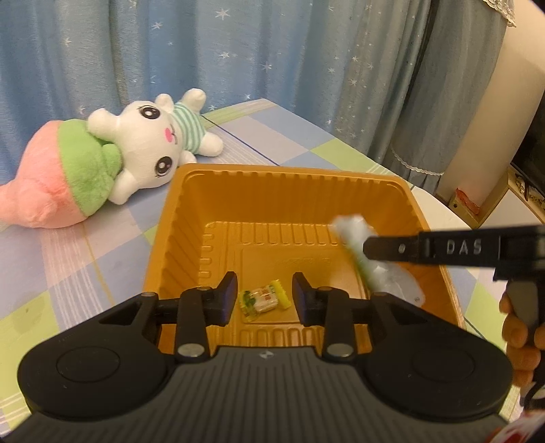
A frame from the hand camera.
Determine whether the spot at pixel x=307, y=337 is located at a distance greater than 10 inches from the camera. Yes or no? -> no
How long would a straight line from the spot at pixel x=391, y=178 to the spot at pixel x=307, y=337 be? Roughly is fine. -> 8 inches
Find the depth of the spot at pixel x=249, y=8. Roughly is fine. -> 17 inches
